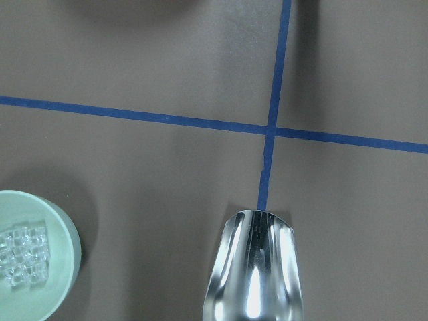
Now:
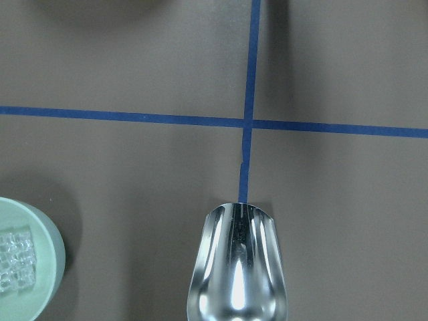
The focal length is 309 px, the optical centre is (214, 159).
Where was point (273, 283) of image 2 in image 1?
[289, 293]
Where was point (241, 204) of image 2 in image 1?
[261, 211]
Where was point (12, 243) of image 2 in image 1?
[27, 237]
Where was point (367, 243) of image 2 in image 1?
[384, 258]
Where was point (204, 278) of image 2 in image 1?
[221, 284]
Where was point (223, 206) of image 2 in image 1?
[242, 212]
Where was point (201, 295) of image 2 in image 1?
[217, 302]
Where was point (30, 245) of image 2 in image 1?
[45, 240]
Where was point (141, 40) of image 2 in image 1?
[168, 41]
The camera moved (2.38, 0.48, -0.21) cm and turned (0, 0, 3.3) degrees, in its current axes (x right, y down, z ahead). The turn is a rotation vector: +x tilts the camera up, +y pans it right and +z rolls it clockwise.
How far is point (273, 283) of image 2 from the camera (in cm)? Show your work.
Same point in image 1: (289, 293)
Lens distortion: small
Corrected for the turn = (289, 293) rotated by (0, 0, -3.3) degrees = (297, 288)
Shift in x = 297 - 273 = 24 px
Pixels from centre = 297 - 214 = 83 px
Depth = (focal length · move right - pixels from centre · move ahead) / shift = (309 · 2.38 - 83 · (-0.21)) / 24 = (735.42 - (-17.43)) / 24 = 752.85 / 24 = 31.4 cm
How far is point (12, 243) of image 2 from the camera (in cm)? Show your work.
Same point in image 1: (27, 237)
Lens distortion: small
Corrected for the turn = (27, 237) rotated by (0, 0, -3.3) degrees = (32, 248)
Shift in x = 32 - 12 = 20 px
Pixels from centre = 32 - 214 = -182 px
Depth = (focal length · move right - pixels from centre · move ahead) / shift = (309 · 2.38 - (-182) · (-0.21)) / 20 = (735.42 - 38.22) / 20 = 697.2 / 20 = 34.9 cm
